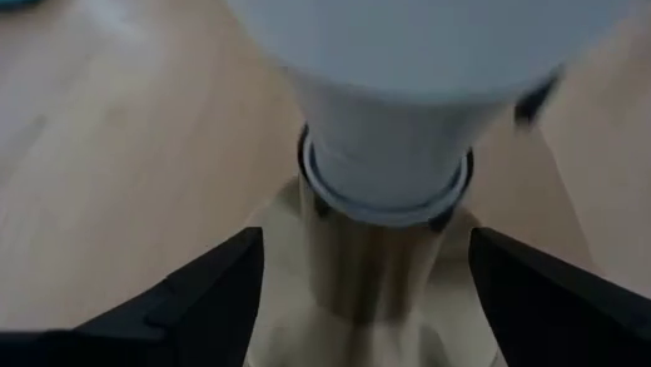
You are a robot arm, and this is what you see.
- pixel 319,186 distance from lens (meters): 0.09
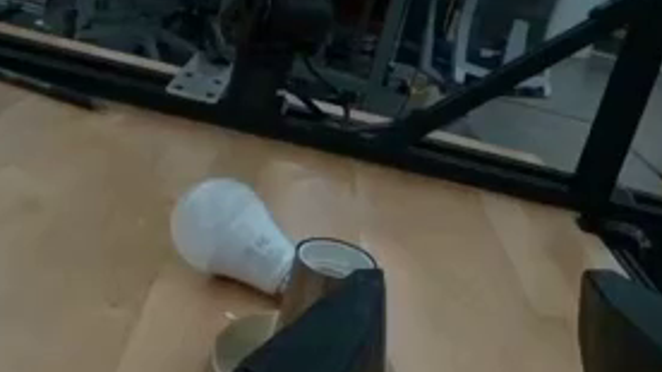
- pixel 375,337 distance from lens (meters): 0.09
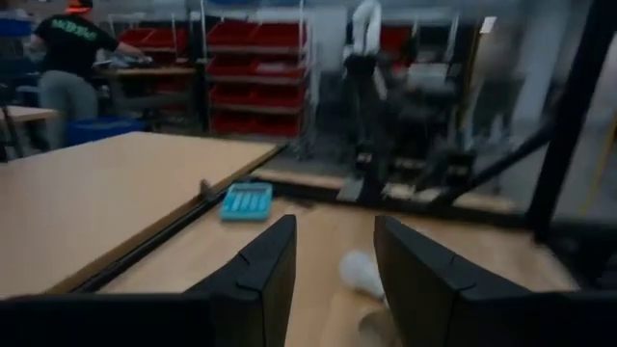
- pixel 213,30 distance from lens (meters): 3.28
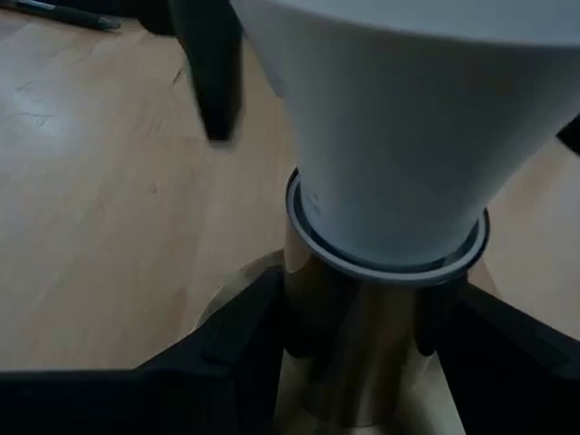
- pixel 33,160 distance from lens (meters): 0.19
